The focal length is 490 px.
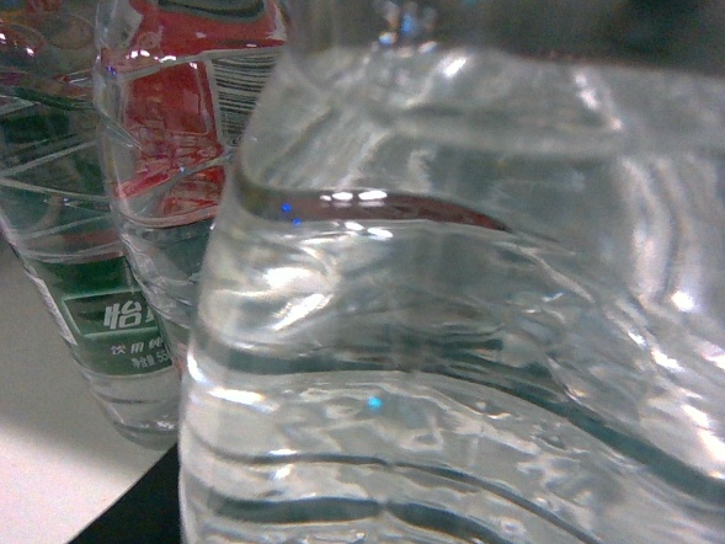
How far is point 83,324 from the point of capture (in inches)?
6.74

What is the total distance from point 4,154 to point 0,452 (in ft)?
0.533

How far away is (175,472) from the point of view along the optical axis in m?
0.078

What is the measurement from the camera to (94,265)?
15.8cm

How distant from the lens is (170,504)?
0.073 meters

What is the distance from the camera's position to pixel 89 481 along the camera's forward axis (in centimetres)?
21.9

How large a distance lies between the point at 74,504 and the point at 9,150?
6.06 inches

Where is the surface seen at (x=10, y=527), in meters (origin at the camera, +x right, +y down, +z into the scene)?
(-0.146, 0.106, 0.204)

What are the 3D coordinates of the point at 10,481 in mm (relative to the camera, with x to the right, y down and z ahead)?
(-157, 94, 220)

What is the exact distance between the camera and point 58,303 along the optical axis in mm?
167

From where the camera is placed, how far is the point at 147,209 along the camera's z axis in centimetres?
11.7

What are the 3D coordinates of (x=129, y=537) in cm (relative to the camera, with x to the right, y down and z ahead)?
(-3.2, 3.7, 6.8)

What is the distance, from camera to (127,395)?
0.199 metres

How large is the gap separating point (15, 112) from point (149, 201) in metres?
0.054

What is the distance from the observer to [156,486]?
0.249ft
